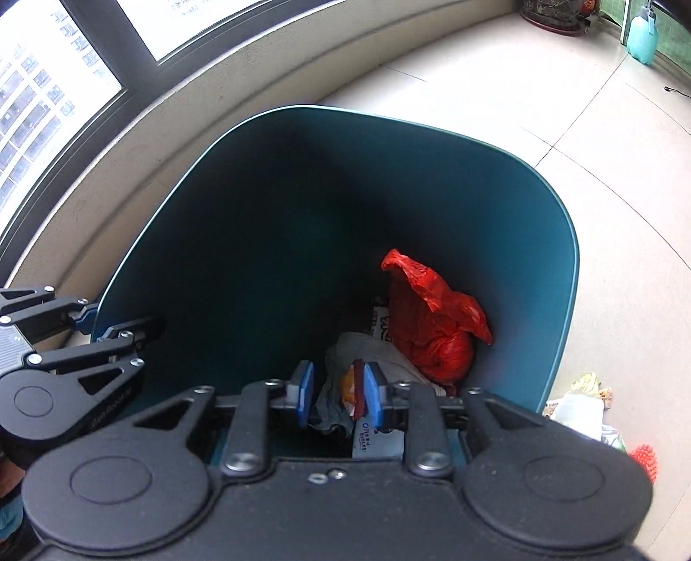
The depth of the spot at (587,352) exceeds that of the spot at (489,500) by 288 millimeters.
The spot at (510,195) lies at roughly 149 millimeters from the camera.
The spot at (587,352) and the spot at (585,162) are 367 millimeters apart.
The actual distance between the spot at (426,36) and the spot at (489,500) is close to 990 millimeters.
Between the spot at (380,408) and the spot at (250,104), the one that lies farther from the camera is the spot at (250,104).
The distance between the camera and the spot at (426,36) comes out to 649 millimeters.
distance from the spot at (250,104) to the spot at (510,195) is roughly 588 millimeters
